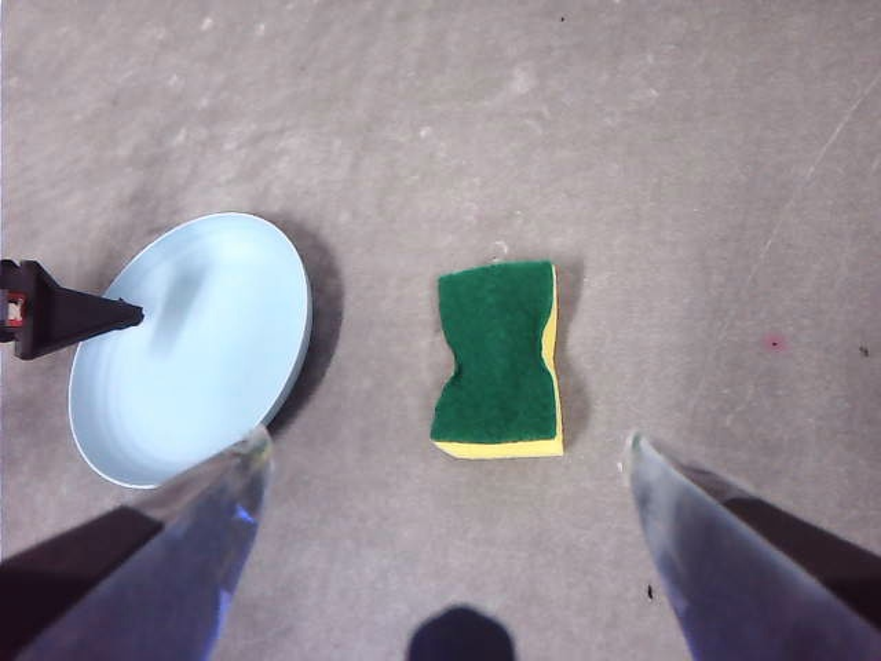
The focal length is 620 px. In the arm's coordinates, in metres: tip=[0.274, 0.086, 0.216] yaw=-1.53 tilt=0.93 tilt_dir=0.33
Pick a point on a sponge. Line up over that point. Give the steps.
Sponge: pixel (497, 409)
Going straight down, the gripper lands at: (603, 592)
Error right in the image: about -0.038 m
Error up in the image: about 0.082 m
Image right, in the arm's axes = (cos(yaw), sin(yaw)) = (cos(-1.53), sin(-1.53)) = (0.041, -0.999)
Image up, in the arm's axes = (-sin(yaw), cos(yaw)) = (0.999, 0.041)
Move = error right * image right + error up * image up = -0.038 * (0.041, -0.999) + 0.082 * (0.999, 0.041) = (0.080, 0.041) m
Goal = tip + move = (0.274, 0.086) + (0.080, 0.041) = (0.354, 0.127) m
Distance to move = sqrt(0.080^2 + 0.041^2) = 0.090 m
Lined up before the move (within 0.02 m)? 0.090 >= 0.02, so no
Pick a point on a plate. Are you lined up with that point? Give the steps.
Plate: pixel (170, 389)
Going straight down, the gripper lands at: (603, 592)
Error right in the image: about -0.289 m
Error up in the image: about 0.143 m
Image right, in the arm's axes = (cos(yaw), sin(yaw)) = (cos(-1.53), sin(-1.53)) = (0.041, -0.999)
Image up, in the arm's axes = (-sin(yaw), cos(yaw)) = (0.999, 0.041)
Move = error right * image right + error up * image up = -0.289 * (0.041, -0.999) + 0.143 * (0.999, 0.041) = (0.131, 0.295) m
Goal = tip + move = (0.274, 0.086) + (0.131, 0.295) = (0.405, 0.381) m
Distance to move = sqrt(0.131^2 + 0.295^2) = 0.323 m
Lined up (within 0.02 m)? 0.323 >= 0.02, so no
